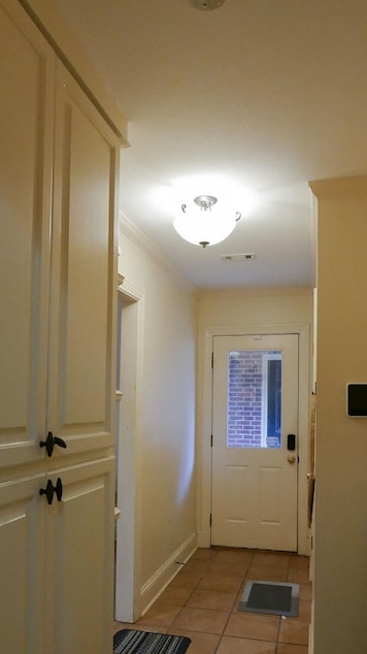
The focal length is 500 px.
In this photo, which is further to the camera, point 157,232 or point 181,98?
point 157,232

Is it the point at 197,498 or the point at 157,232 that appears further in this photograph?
the point at 197,498

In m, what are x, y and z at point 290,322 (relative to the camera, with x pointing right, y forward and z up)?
(0.96, 4.57, 0.01)

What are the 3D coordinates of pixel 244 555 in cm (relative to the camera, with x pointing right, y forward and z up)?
(55, 425, -205)

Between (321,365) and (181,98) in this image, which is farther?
(321,365)

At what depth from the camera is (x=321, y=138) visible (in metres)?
2.11

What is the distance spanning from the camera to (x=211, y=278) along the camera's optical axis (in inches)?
168

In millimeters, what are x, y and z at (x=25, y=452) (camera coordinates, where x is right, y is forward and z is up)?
(-375, 1162, -301)

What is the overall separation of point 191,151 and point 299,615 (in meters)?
2.80

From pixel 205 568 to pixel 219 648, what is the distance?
1.32 meters

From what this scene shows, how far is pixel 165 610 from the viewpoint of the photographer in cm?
308

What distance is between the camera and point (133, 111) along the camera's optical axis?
1968 mm

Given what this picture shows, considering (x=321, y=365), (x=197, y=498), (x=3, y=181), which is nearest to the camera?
(x=3, y=181)

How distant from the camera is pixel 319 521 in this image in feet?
7.39

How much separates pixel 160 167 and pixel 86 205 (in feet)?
2.84

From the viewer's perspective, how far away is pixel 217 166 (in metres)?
2.35

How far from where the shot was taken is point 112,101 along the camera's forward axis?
6.11 feet

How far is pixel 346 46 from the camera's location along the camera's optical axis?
1.60 metres

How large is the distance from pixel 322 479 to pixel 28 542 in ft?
5.09

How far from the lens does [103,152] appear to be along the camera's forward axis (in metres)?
1.76

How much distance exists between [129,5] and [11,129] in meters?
0.54

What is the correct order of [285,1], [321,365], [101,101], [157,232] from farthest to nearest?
1. [157,232]
2. [321,365]
3. [101,101]
4. [285,1]

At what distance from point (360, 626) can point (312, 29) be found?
91.5 inches
